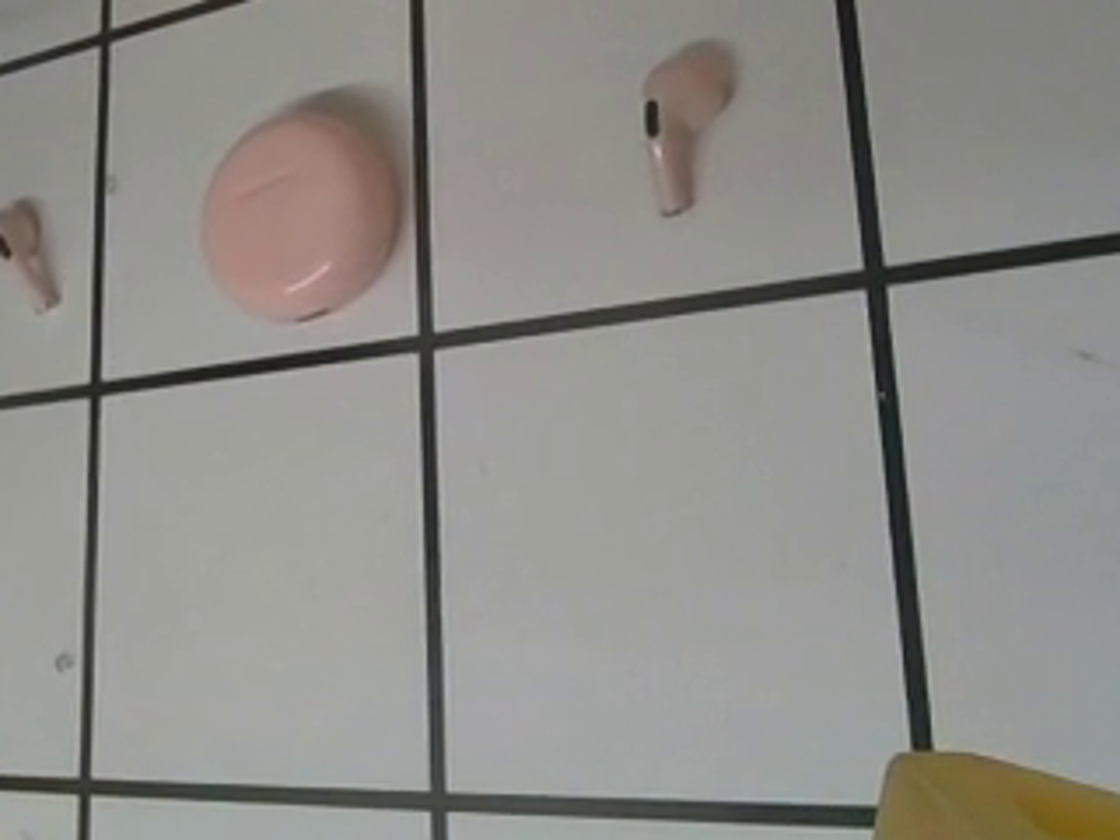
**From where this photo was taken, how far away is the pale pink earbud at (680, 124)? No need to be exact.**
approximately 289 millimetres

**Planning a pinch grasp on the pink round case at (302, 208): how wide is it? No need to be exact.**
approximately 51 millimetres

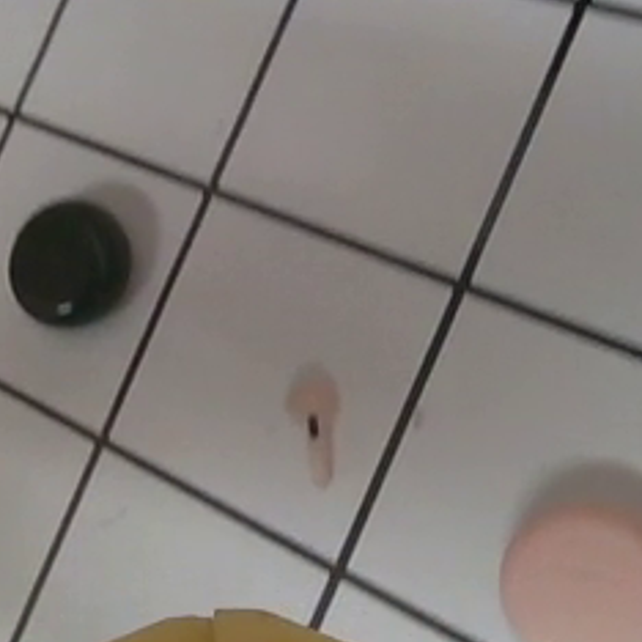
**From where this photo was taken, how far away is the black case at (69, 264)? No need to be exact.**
approximately 398 millimetres

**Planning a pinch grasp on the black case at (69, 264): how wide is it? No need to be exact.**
approximately 47 millimetres

